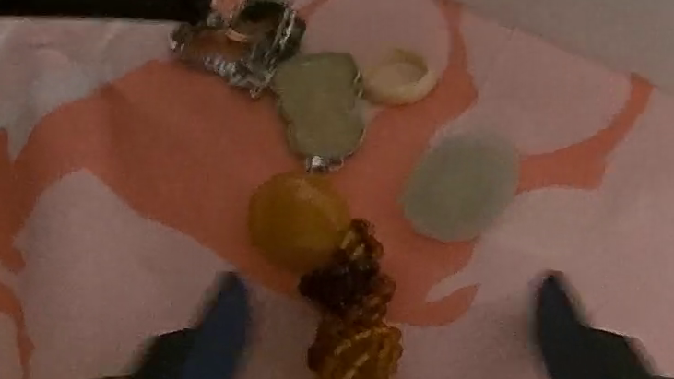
If this photo were flipped horizontally, which side of the pale green pendant would the flat green stone appear on, right or left?
left
To push the flat green stone toward the pale green pendant, should I put my hand on the right or left side of the flat green stone, as seen from the camera?
right
